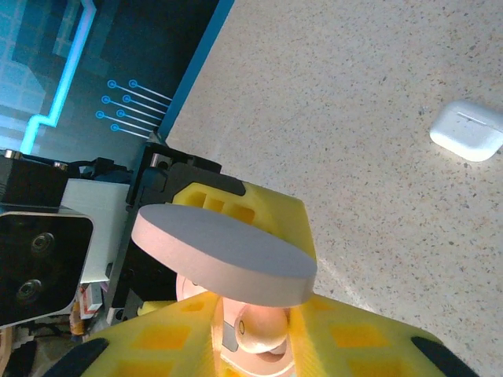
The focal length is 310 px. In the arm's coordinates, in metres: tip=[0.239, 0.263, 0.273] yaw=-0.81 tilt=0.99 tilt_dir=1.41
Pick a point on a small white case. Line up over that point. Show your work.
Small white case: pixel (466, 131)
Spot straight below the gripper: (257, 305)
Error right in the image ≈ 0.037 m
Error up in the image ≈ 0.132 m
Image right, in the arm's axes = (cos(yaw), sin(yaw)) = (cos(-0.81), sin(-0.81)) = (0.689, -0.724)
Image up, in the arm's axes = (-sin(yaw), cos(yaw)) = (0.724, 0.689)
Move = error right × image right + error up × image up = 0.037 × (0.689, -0.724) + 0.132 × (0.724, 0.689) = (0.121, 0.064) m
Goal = tip + move = (0.239, 0.263) + (0.121, 0.064) = (0.360, 0.327) m
Distance to move = √(0.121² + 0.064²) = 0.137 m
Lined up before moving (within 0.02 m)? 0.137 ≥ 0.02, so no
